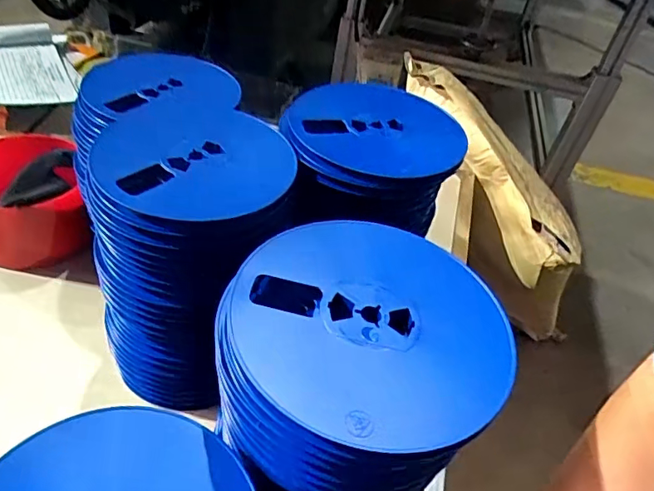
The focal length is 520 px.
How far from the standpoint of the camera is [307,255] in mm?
356

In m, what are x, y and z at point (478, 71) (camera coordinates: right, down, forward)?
(0.364, -0.418, 1.267)

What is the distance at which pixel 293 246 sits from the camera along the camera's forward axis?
36.0 cm

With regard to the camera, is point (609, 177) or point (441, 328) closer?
point (441, 328)

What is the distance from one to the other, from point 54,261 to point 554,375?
1172 mm

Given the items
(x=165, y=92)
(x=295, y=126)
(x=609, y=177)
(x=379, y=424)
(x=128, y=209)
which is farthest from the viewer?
(x=609, y=177)

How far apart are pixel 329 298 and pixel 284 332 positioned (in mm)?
40

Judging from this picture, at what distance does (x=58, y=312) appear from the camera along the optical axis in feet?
1.98

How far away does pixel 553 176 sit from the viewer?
132.6 cm

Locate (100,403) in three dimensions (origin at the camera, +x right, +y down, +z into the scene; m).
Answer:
(-0.253, 0.176, 0.563)

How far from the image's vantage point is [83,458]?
1.012ft

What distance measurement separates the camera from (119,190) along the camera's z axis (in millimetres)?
398

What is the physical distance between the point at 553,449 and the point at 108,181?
127.2 cm

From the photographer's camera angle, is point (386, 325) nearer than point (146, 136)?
Yes

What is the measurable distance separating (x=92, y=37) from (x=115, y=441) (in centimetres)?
184.1

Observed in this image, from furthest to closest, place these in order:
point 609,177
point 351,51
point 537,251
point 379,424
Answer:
point 609,177 > point 351,51 > point 537,251 > point 379,424

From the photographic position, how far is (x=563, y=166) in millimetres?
1298

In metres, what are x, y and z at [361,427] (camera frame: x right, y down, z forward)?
(0.017, 0.094, 0.269)

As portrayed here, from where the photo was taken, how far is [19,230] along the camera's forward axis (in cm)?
62.2

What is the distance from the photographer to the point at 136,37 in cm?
180.4

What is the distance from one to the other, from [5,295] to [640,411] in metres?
0.66

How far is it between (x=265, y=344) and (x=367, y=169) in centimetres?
20.9

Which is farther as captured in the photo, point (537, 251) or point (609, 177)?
point (609, 177)
